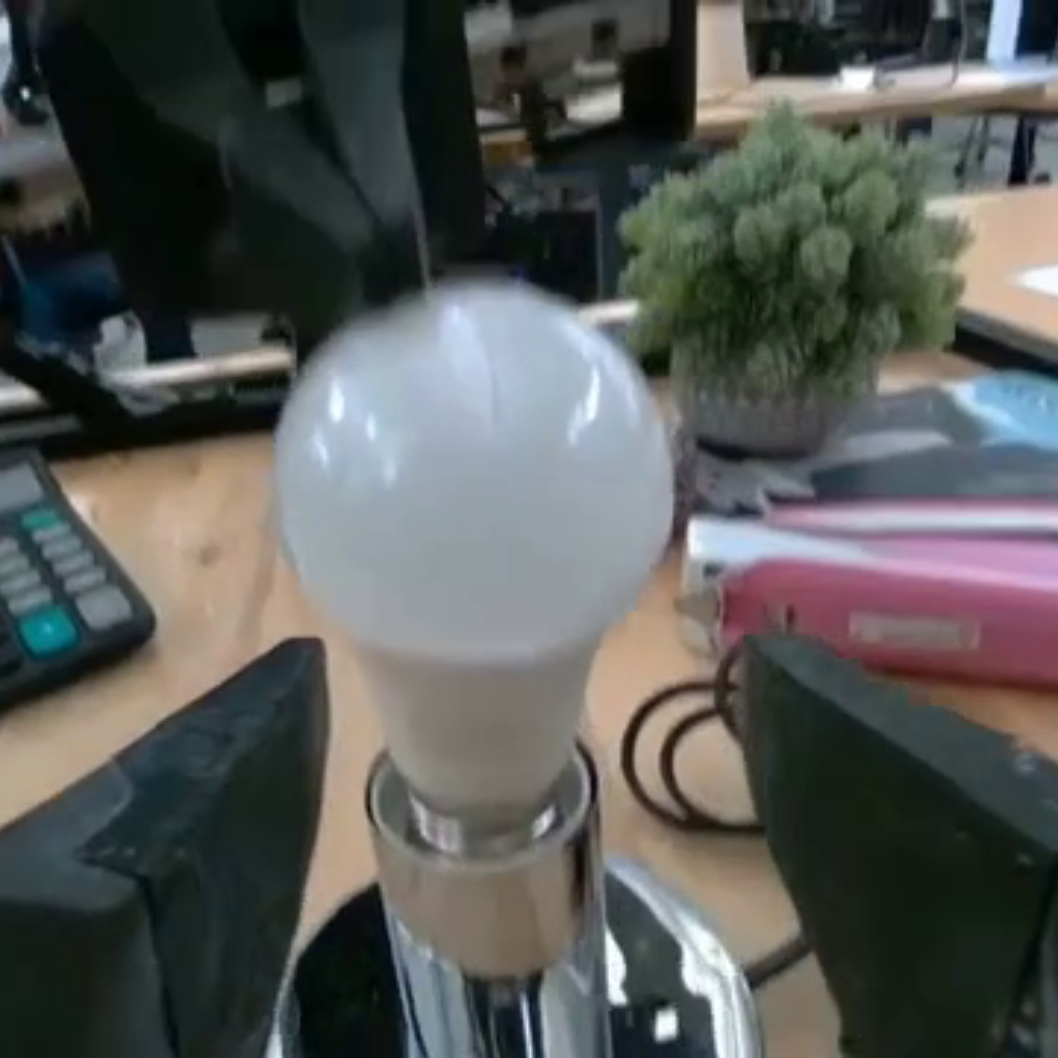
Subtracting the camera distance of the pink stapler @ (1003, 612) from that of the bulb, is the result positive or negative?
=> negative
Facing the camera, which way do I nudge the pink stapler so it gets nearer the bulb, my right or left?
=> right
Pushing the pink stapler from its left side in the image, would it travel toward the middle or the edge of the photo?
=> the edge
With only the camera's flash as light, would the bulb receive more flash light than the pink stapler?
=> yes
